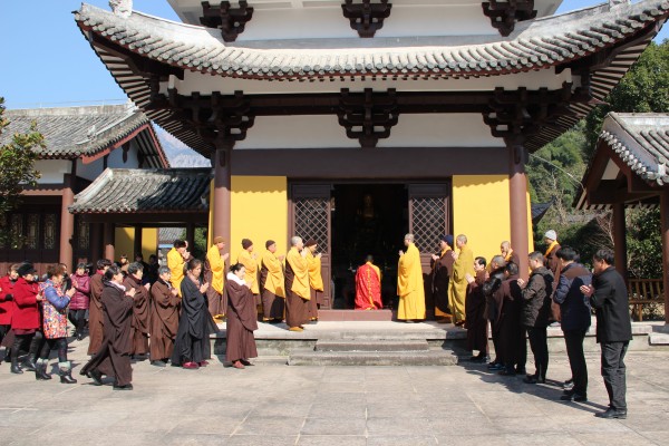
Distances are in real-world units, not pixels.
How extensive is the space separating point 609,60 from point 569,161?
127 feet

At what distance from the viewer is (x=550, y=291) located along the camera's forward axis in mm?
7695

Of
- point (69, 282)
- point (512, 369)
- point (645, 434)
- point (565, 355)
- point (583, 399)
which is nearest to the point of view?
point (645, 434)

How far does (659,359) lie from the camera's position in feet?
31.3

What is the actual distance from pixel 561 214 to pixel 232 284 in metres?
23.2

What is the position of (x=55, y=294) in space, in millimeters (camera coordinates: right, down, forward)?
(-3891, 1002, 8328)

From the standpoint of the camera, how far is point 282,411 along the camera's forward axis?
257 inches

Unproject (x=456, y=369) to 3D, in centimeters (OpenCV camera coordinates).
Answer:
(184, 221, 899)

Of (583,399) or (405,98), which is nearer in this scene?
(583,399)

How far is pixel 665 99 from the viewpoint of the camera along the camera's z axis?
2306 centimetres

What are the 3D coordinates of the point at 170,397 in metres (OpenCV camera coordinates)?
(-2.00, 2.12, 7.26)

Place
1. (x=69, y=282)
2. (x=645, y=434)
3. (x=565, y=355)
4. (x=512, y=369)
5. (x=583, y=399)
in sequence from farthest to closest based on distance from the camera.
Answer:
(x=69, y=282) → (x=565, y=355) → (x=512, y=369) → (x=583, y=399) → (x=645, y=434)

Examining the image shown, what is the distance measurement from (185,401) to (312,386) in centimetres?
168

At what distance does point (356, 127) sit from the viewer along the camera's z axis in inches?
461

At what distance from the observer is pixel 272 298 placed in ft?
38.3

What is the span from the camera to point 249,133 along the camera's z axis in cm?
1186

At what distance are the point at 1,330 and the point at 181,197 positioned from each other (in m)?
6.59

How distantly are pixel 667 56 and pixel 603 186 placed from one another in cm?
1410

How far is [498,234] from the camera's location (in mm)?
11430

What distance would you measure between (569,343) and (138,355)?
23.5 feet

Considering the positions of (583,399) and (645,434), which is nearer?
(645,434)

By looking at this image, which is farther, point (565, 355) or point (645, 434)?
point (565, 355)

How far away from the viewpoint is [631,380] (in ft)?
26.4
